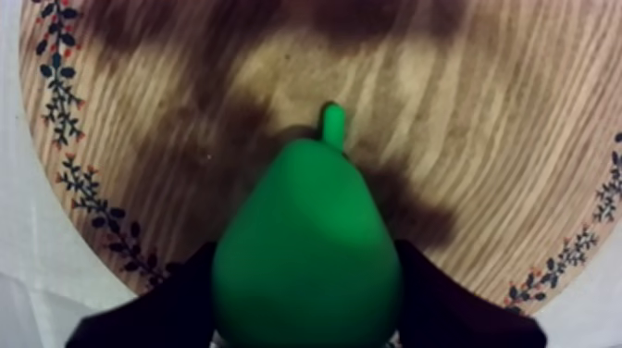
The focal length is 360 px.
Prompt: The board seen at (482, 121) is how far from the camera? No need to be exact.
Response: The depth is 13 centimetres.

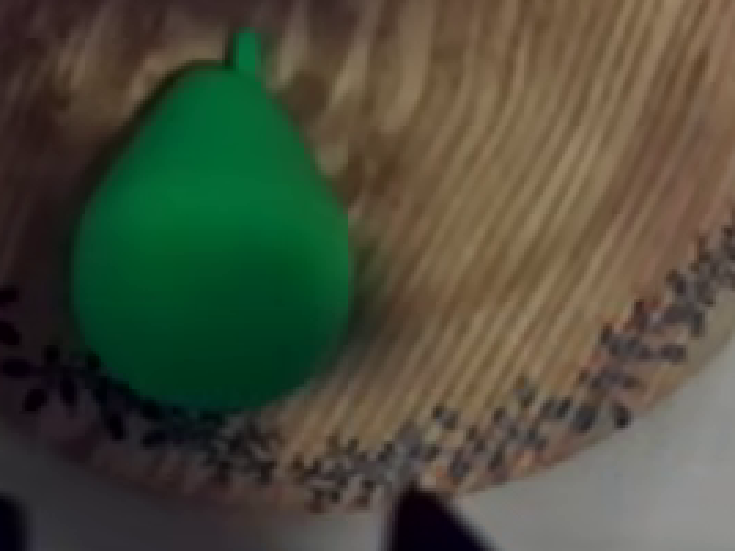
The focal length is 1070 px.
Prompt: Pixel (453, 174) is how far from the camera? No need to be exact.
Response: The depth is 28 centimetres.

